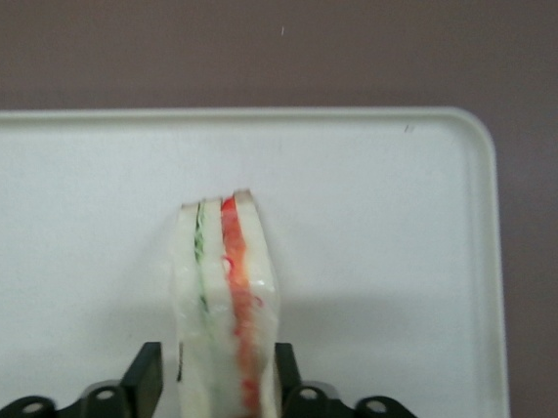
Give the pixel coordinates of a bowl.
This photo doesn't show any bowl.

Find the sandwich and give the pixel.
(227,323)

